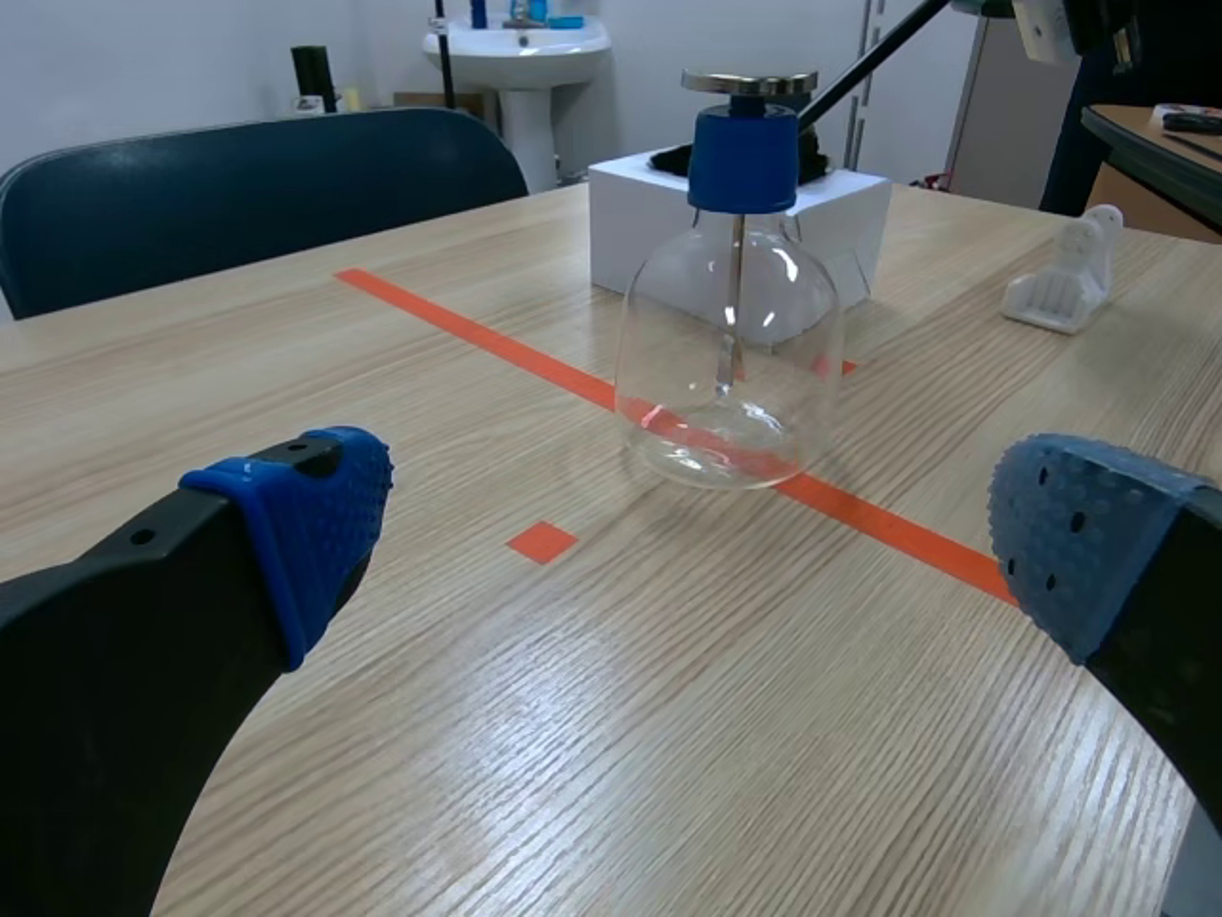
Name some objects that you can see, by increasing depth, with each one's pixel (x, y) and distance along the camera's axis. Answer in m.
- clear glass bottle: [730, 358]; 0.270 m
- white plastic holder: [1062, 297]; 0.457 m
- white box: [634, 207]; 0.465 m
- dark blue chair: [79, 226]; 0.511 m
- white plastic holder: [302, 106]; 1.725 m
- white sink: [524, 65]; 2.229 m

